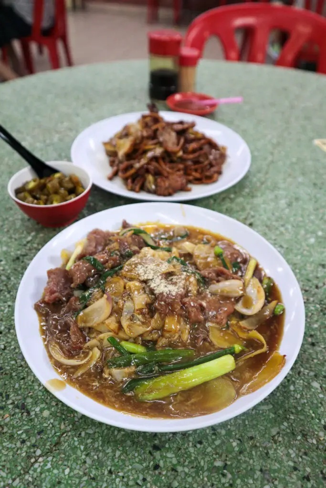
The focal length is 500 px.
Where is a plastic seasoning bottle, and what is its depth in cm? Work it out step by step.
Position in the image: (163, 63)
Opposite edges: (162, 99), (165, 29)
Apparent size = √((165 − 162)² + (99 − 29)²) = 70 px
Physical size ≈ 11.8 cm
Depth = focal length × physical size ÷ apparent size = 500 × 11.8 ÷ 70 = 84.3 cm
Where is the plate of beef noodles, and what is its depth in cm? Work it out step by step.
Position in the image: (159, 316)
Opposite edges: (15, 312), (304, 322)
Apparent size = √((304 − 15)² + (322 − 312)²) = 289 px
Physical size ≈ 26.4 cm
Depth = focal length × physical size ÷ apparent size = 500 × 26.4 ÷ 289 = 45.7 cm
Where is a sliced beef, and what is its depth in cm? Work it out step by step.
Position in the image: (89, 269)
Opposite edges: (71, 278), (119, 253)
Apparent size = √((119 − 71)² + (278 − 253)²) = 54 px
Physical size ≈ 5.2 cm
Depth = focal length × physical size ÷ apparent size = 500 × 5.2 ÷ 54 = 48.1 cm
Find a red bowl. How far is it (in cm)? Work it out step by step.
Position in the image: (59, 208)
Opposite edges: (9, 195), (88, 196)
Apparent size = √((88 − 9)² + (196 − 195)²) = 79 px
Physical size ≈ 8.9 cm
Depth = focal length × physical size ÷ apparent size = 500 × 8.9 ÷ 79 = 56.3 cm
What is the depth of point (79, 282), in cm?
48.0
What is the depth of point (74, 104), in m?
0.87
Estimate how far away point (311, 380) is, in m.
0.44
